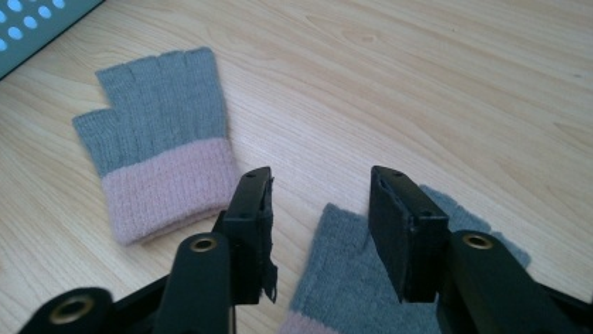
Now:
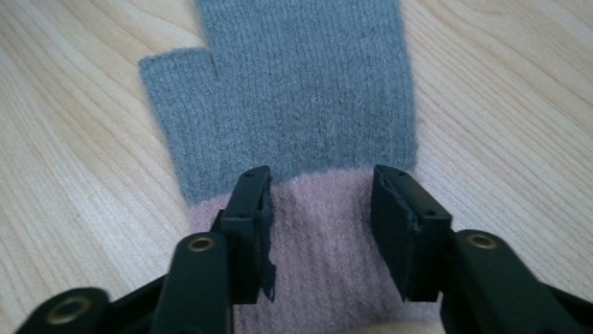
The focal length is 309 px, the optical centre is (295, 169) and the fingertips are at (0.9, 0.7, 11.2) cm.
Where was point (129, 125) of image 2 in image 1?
[71, 156]
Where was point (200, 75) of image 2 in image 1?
[108, 120]
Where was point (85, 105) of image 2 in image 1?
[45, 152]
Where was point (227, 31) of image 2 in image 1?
[121, 97]
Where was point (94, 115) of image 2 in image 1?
[50, 156]
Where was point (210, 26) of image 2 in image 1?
[111, 96]
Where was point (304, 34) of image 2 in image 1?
[164, 90]
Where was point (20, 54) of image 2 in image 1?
[4, 135]
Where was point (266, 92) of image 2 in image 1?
[144, 121]
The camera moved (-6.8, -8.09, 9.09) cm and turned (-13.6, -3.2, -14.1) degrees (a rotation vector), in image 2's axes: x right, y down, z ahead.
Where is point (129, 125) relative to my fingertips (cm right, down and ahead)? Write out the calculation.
In image 1: (71, 156)
Lens distortion: small
Corrected for the turn = (71, 156) rotated by (13.6, 3.2, 14.1) degrees = (103, 29)
Shift in y = 29 - 125 = -96 px
Pixels from centre = 29 - 169 = -140 px
Depth = (focal length · move down - pixels from centre · move ahead) / shift = (309 · (-8.09) - (-140) · 9.09) / (-96) = (-2499.81 - (-1272.6)) / (-96) = -1227.21 / (-96) = 12.8 cm
Right of the camera = (x - centre x) · depth / focal length = (129 - 295) · 12.8 / 309 = -6.9 cm
Down from the camera = (y - centre y) · depth / focal length = (125 - 169) · 12.8 / 309 = -1.8 cm
From the fingertips = (right, down, depth) - fingertips = (-6.9, -1.8, 12.8) - (0.9, 0.7, 11.2) = (-7.8, -2.5, 1.6) cm
If I closed now, would that point be between the fingertips? no
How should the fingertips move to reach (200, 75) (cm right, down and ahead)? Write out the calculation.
In image 1: (108, 120)
Lens distortion: small
Corrected for the turn = (108, 120) rotated by (13.6, 3.2, 14.1) degrees = (143, -2)
Shift in y = -2 - 75 = -77 px
Pixels from centre = -2 - 169 = -171 px
Depth = (focal length · move down - pixels from centre · move ahead) / shift = (309 · (-8.09) - (-171) · 9.09) / (-77) = (-2499.81 - (-1554.39)) / (-77) = -945.42 / (-77) = 12.3 cm
Right of the camera = (x - centre x) · depth / focal length = (200 - 295) · 12.3 / 309 = -3.8 cm
Down from the camera = (y - centre y) · depth / focal length = (75 - 169) · 12.3 / 309 = -3.7 cm
From the fingertips = (right, down, depth) - fingertips = (-3.8, -3.7, 12.3) - (0.9, 0.7, 11.2) = (-4.7, -4.4, 1.1) cm
If I closed now, would that point be between the fingertips? no
